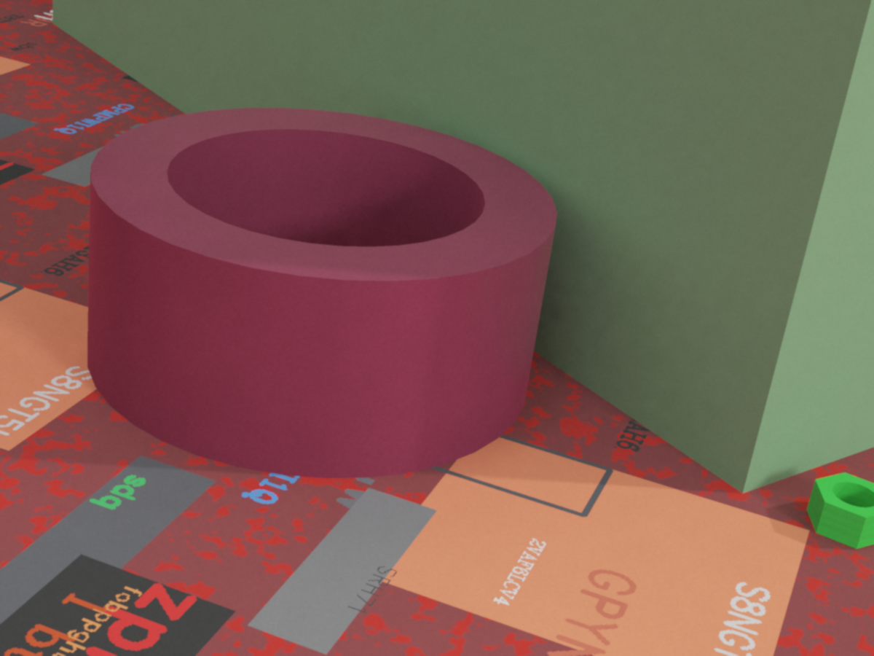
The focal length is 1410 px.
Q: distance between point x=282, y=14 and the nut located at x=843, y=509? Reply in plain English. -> Just about 9.6 inches.
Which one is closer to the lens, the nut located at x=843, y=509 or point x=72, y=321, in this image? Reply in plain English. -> The nut located at x=843, y=509.
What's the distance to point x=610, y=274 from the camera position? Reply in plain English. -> It's roughly 13.7 inches from the lens.
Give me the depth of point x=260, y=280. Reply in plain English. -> Roughly 11.4 inches from the viewpoint.
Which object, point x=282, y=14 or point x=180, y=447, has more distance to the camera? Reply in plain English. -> The farther one is point x=282, y=14.
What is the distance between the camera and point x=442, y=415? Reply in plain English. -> Roughly 12.3 inches.
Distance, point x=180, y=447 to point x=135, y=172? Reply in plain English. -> Straight line: 2.6 inches.
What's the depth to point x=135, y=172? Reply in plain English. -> I'd estimate 12.9 inches.
